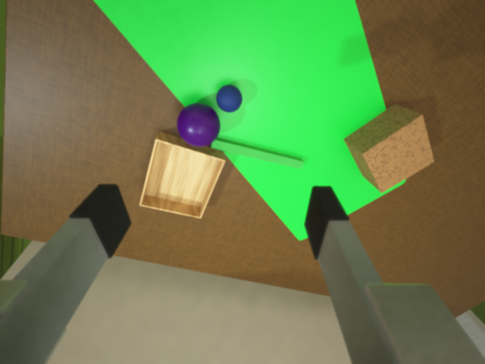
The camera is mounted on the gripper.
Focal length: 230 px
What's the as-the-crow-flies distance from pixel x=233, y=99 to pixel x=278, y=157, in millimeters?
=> 117
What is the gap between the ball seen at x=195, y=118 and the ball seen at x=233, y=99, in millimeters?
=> 7
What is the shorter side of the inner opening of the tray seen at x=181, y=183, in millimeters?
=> 90
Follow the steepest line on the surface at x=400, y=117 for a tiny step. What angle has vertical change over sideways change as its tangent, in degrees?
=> 90
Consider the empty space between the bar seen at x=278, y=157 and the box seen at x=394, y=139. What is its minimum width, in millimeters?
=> 70
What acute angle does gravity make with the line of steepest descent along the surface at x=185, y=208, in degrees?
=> 1
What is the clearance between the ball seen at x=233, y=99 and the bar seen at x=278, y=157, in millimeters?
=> 42
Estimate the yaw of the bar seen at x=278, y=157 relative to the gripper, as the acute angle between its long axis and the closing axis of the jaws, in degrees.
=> 18
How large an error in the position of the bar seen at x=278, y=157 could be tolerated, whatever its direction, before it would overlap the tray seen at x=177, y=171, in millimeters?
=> 5
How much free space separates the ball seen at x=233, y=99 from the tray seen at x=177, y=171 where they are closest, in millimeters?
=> 61
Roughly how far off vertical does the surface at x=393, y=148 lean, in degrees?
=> 90
